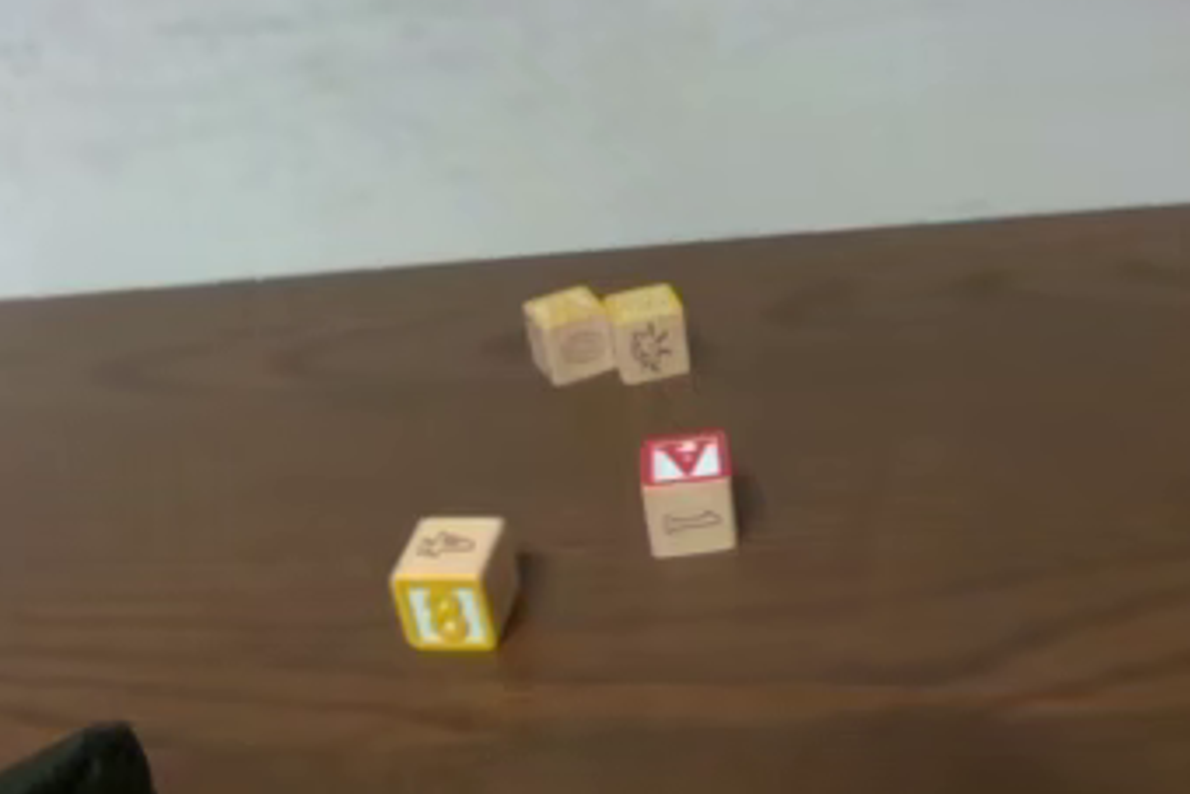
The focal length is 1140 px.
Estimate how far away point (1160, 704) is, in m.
0.312
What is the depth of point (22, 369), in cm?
57.3
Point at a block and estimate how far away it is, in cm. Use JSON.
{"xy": [460, 561], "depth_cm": 35.2}
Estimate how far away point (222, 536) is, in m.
0.431
